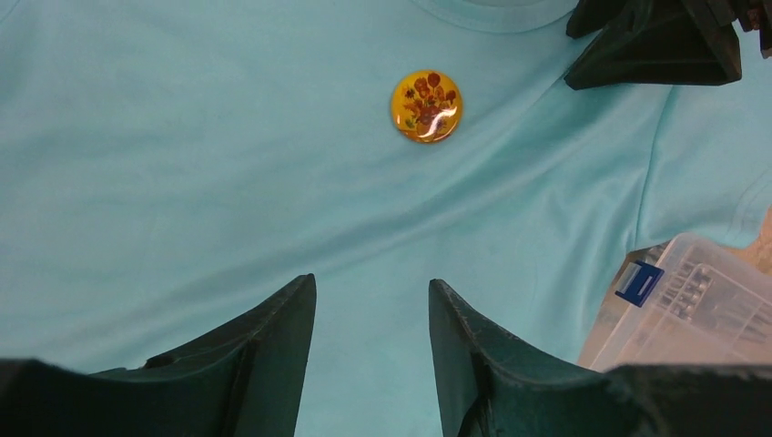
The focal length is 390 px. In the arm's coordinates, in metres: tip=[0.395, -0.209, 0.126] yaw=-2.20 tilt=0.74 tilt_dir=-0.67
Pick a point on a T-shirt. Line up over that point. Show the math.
T-shirt: pixel (216, 173)
Where the gripper would land: (372, 240)
Error right in the picture ~ -0.098 m
Error up in the picture ~ 0.043 m
Picture right, in the arm's axes = (cos(yaw), sin(yaw)) = (cos(-2.20), sin(-2.20)) = (-0.589, -0.808)
Picture up, in the arm's axes = (-sin(yaw), cos(yaw)) = (0.808, -0.589)
Move = error right * picture right + error up * picture up = -0.098 * (-0.589, -0.808) + 0.043 * (0.808, -0.589) = (0.092, 0.054) m
Goal = tip + move = (0.395, -0.209) + (0.092, 0.054) = (0.487, -0.155) m
Length of the move = sqrt(0.092**2 + 0.054**2) = 0.107 m
Lined up before moving (within 0.02 m)? 0.107 >= 0.02, so no
